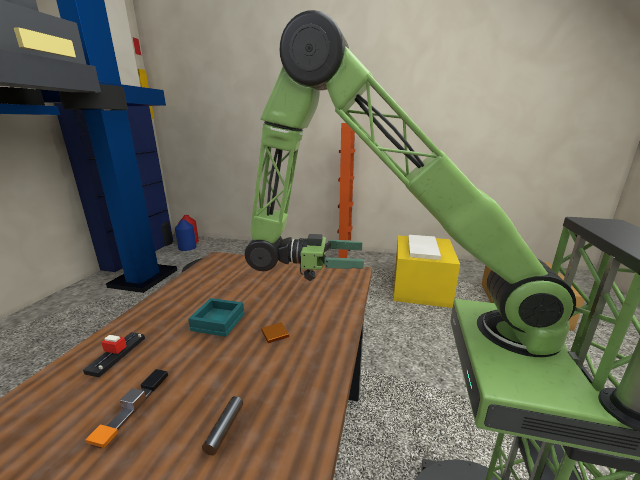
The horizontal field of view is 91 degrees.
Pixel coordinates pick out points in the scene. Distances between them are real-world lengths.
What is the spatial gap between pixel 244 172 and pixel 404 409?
3.162m

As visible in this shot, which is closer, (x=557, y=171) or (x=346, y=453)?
(x=346, y=453)

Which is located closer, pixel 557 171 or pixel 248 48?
pixel 557 171

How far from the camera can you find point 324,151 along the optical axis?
11.829 feet

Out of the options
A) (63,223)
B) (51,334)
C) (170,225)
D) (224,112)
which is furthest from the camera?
(170,225)

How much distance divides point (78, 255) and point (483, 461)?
3.730m

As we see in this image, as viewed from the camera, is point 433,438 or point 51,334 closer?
point 433,438

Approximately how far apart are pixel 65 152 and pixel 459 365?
12.525ft

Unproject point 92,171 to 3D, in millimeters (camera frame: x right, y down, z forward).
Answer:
(-2195, -661, 3015)

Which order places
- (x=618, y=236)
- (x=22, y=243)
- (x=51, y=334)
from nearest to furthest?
1. (x=618, y=236)
2. (x=51, y=334)
3. (x=22, y=243)

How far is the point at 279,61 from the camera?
3387 mm

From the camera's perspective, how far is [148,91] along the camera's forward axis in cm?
262.7

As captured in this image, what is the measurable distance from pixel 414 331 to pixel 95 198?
3.213 m

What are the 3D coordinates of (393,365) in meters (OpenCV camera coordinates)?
(0.486, 0.830, 2.067)

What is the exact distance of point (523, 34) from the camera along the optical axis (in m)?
2.829

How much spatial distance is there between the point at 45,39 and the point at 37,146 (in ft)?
5.261

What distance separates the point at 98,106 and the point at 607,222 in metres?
2.515

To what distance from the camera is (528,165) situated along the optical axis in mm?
3174

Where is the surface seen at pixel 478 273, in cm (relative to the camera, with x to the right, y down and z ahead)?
(168.5, 35.6, 332.1)

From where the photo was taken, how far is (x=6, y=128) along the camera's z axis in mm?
2492

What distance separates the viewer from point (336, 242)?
85.0cm

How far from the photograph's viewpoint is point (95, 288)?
3.035 meters

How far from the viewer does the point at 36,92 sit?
2.229m
